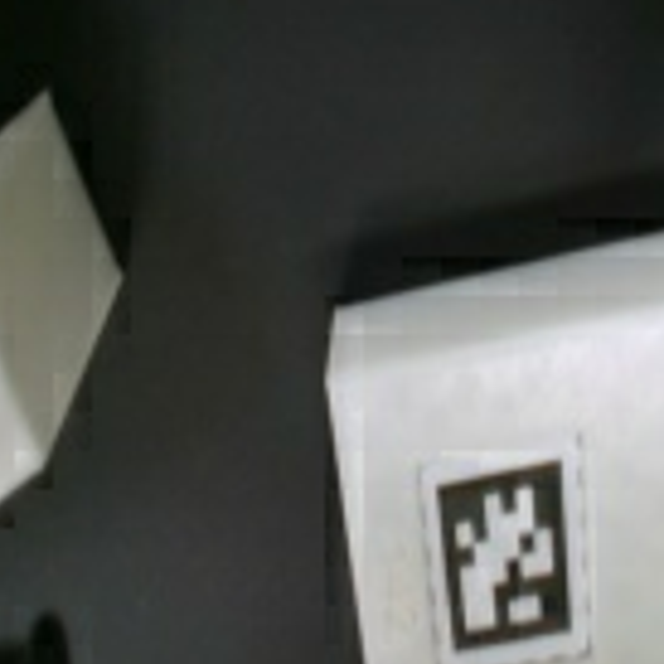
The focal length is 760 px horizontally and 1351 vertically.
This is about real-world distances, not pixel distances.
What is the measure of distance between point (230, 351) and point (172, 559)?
0.028 metres

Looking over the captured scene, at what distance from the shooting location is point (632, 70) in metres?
0.110

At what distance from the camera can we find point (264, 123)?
0.391ft

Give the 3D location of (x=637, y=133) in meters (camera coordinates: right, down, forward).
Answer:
(0.047, -0.017, 0.113)

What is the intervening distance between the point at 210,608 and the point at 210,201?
0.047 m

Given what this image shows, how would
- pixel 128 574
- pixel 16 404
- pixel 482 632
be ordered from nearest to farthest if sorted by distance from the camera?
pixel 16 404
pixel 482 632
pixel 128 574

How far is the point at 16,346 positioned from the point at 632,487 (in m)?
0.087

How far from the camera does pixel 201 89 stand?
0.119m

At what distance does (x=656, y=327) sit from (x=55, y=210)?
0.088m

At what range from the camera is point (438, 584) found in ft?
0.402

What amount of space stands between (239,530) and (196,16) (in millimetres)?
53

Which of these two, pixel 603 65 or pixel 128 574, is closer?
pixel 603 65

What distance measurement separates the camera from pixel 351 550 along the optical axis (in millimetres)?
122

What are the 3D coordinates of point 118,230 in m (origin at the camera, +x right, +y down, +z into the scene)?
(-0.034, -0.009, 0.127)

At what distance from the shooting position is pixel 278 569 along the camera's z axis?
0.468ft

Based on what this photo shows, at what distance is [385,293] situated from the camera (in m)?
0.125

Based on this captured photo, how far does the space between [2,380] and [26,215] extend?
0.052 feet

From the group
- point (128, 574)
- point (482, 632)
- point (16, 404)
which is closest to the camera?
point (16, 404)

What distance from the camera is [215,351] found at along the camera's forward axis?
5.17 inches

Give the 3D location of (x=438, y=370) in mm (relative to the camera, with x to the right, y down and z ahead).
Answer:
(16, 3, 113)

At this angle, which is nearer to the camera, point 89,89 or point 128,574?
point 89,89

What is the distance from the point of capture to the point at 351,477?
0.119m
